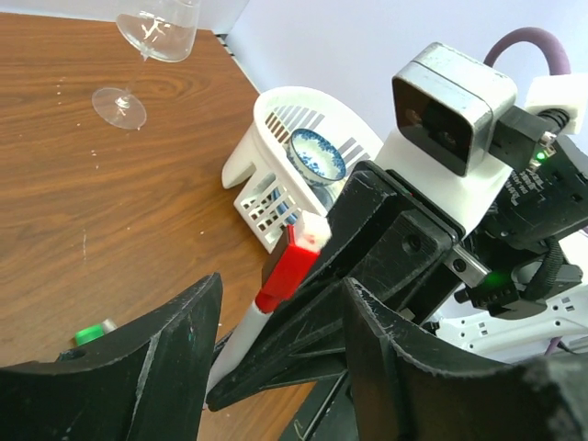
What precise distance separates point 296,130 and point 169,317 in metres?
0.569

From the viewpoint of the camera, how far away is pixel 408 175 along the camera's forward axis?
17.3cm

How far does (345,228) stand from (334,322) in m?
0.043

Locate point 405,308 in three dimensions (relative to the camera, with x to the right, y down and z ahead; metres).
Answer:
(0.054, 0.043, 0.183)

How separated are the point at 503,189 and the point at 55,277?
43.3cm

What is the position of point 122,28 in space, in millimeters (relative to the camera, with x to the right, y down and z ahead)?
(-218, -240, 435)

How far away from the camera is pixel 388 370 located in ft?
0.240

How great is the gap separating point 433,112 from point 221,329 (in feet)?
1.388

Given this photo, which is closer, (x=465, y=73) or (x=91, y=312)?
(x=465, y=73)

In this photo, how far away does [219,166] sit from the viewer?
633 mm

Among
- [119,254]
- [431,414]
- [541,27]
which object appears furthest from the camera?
[541,27]

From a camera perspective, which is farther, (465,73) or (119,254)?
(119,254)

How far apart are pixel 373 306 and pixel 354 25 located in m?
0.773

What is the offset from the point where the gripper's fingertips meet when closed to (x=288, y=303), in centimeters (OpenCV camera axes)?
(0.3, 1.2, 1.6)

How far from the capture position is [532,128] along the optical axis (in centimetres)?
12.5

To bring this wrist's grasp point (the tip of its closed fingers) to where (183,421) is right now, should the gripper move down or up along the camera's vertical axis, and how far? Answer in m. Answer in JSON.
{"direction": "down", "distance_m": 0.030}

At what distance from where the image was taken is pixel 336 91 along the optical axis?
807 mm

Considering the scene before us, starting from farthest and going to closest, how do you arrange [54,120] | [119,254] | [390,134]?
[54,120], [119,254], [390,134]

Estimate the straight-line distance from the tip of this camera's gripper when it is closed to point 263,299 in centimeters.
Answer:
1.7

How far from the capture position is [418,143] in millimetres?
166

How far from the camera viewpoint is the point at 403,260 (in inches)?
5.90

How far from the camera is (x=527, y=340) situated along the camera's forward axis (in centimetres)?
45.2

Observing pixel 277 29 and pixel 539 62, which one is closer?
pixel 539 62

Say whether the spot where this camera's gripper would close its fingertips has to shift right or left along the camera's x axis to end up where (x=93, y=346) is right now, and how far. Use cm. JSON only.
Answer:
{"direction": "left", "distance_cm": 3.6}

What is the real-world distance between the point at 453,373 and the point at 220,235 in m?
0.537

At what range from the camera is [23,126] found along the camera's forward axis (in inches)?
17.55

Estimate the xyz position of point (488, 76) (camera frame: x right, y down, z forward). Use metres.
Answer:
(0.068, -0.053, 0.129)
